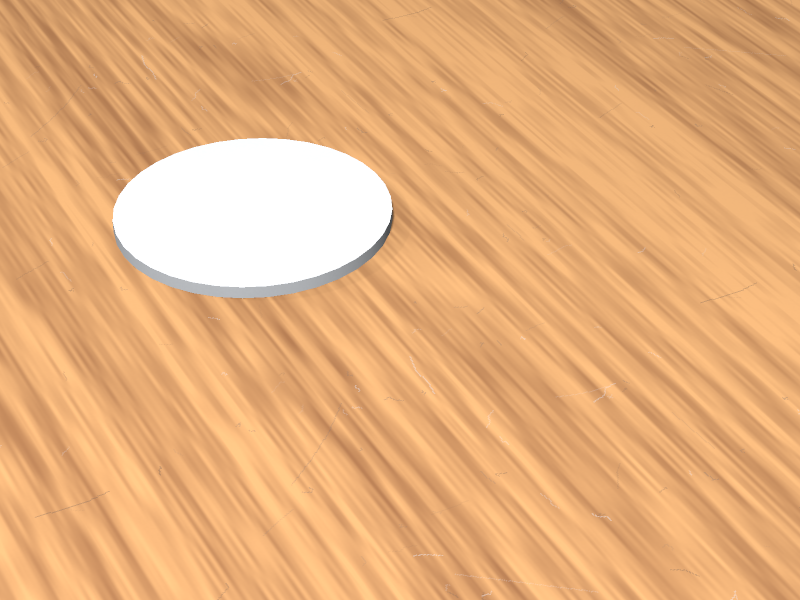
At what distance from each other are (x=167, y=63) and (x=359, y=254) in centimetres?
15.1

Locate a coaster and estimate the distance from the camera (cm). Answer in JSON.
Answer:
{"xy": [252, 218], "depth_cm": 67.0}

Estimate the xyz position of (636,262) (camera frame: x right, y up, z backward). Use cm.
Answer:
(7.3, 1.2, -65.4)

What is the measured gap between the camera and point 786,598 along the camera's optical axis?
0.529 meters

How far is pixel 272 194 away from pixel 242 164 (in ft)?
0.072

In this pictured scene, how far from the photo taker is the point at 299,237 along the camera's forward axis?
2.166 ft

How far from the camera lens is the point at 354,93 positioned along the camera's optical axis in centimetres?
74.4

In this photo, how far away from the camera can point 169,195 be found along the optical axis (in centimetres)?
68.1

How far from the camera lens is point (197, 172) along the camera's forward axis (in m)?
0.693

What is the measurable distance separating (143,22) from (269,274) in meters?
0.185

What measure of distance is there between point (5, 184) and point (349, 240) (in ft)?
0.400

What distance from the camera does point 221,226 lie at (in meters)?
0.666

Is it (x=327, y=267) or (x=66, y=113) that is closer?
(x=327, y=267)

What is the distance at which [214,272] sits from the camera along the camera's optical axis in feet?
2.114

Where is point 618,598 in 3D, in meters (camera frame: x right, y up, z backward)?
(0.055, -0.075, -0.529)

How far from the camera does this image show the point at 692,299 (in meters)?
0.637

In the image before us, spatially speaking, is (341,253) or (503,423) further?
(341,253)
